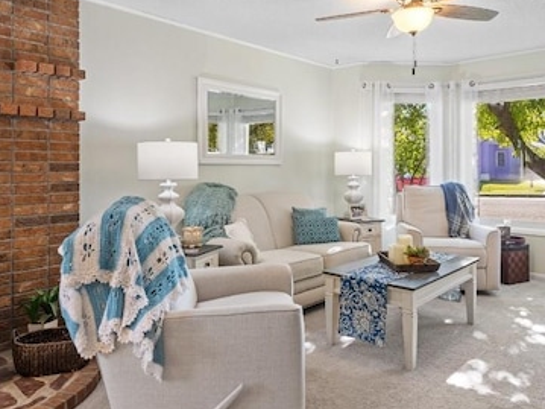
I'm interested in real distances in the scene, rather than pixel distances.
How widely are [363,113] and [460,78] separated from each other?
3.96 ft

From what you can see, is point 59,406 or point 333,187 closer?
point 59,406

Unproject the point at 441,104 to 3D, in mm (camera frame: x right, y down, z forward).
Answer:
(2006, -1194, 5696)

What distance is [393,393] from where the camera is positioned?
2.67 m

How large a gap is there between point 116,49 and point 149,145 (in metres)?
0.90

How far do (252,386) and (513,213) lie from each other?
4457mm

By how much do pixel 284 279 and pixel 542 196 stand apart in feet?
12.5

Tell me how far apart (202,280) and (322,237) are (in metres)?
2.03

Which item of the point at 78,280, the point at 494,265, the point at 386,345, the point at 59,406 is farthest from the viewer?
the point at 494,265

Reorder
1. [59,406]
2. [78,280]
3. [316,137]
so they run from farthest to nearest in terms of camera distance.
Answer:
[316,137]
[59,406]
[78,280]

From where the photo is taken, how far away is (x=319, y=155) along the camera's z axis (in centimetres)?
593

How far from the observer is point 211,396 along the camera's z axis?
2119 millimetres

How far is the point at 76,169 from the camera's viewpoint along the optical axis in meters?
3.62

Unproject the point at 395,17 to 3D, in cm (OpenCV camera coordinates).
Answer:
(76, -116, 295)

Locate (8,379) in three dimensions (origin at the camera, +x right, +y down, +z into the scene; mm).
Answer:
(-1397, 918, 2807)

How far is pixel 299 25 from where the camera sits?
426 cm

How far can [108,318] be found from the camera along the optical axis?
2.01 metres

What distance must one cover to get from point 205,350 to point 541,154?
4.77 metres

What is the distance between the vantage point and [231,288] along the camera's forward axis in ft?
9.35

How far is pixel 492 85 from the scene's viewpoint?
5414 millimetres

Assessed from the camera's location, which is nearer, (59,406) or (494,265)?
(59,406)

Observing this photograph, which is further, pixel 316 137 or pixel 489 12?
pixel 316 137

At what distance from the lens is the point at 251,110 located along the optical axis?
5.05 meters
